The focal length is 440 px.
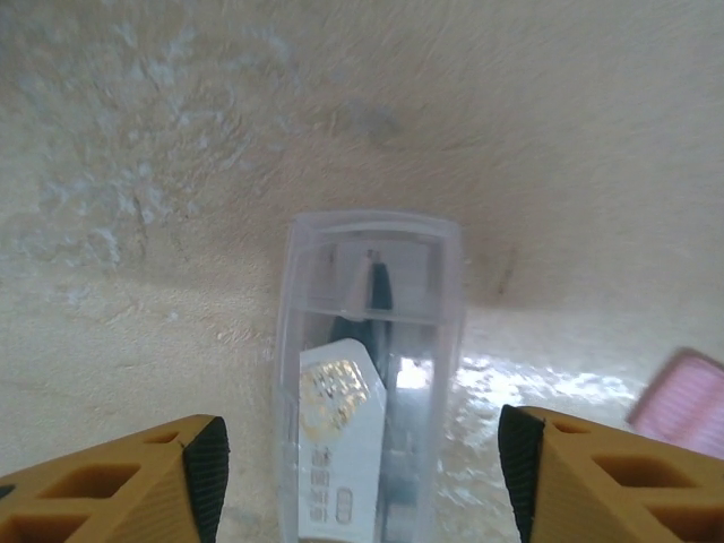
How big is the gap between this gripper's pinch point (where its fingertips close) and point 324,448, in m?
0.032

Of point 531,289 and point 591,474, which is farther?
point 531,289

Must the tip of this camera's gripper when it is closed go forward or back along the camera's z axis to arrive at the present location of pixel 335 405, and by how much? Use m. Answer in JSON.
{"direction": "forward", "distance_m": 0.023}

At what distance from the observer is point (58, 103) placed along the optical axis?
0.376ft

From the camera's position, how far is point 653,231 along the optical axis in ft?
0.352

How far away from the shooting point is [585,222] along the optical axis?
0.109 meters

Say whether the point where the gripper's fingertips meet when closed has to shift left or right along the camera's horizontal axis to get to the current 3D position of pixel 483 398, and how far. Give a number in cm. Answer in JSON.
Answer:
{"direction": "right", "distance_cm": 3.6}

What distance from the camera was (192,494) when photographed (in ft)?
0.253

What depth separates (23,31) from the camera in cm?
11.0

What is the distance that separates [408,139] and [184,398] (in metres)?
0.105

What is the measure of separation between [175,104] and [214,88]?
0.011m

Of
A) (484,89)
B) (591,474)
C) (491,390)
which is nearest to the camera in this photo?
(591,474)

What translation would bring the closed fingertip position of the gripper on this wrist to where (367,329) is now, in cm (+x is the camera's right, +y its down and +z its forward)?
(0.2, -1.7, 3.1)

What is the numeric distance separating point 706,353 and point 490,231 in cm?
6.7

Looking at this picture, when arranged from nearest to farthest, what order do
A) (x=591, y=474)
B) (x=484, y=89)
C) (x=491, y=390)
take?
(x=591, y=474)
(x=484, y=89)
(x=491, y=390)

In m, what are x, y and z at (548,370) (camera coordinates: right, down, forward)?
(0.053, 0.028, 0.122)

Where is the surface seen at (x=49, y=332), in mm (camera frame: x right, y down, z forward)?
(-98, 20, 139)

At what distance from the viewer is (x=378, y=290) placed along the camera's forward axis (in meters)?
0.121

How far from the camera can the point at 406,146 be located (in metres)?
0.108

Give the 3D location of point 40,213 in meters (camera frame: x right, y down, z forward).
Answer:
(-0.091, -0.016, 0.125)

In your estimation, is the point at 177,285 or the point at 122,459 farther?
the point at 177,285

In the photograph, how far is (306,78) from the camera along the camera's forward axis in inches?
4.17

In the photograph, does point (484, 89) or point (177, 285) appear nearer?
point (484, 89)

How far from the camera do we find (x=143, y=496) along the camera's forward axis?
0.062 metres

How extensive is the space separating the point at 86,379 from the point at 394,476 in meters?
0.105

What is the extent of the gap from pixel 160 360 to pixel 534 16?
13.7 cm

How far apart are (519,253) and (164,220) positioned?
9.6 cm
